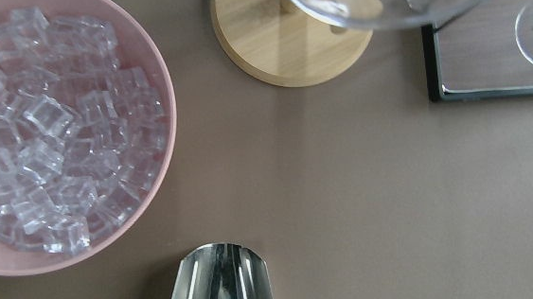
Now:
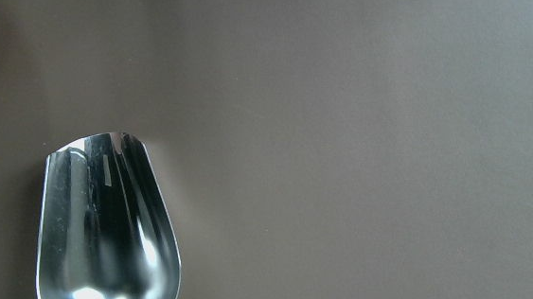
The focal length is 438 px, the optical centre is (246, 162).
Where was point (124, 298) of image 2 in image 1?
out of view
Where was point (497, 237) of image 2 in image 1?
out of view
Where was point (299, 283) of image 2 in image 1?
out of view
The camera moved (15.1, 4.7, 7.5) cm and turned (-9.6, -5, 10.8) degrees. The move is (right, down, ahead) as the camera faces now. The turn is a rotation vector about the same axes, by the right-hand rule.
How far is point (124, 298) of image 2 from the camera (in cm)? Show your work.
In image 1: out of view, so can't triangulate
Depth by eye ≈ 31.2 cm
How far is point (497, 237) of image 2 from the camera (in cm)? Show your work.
In image 1: out of view, so can't triangulate
Depth by eye ≈ 32.4 cm
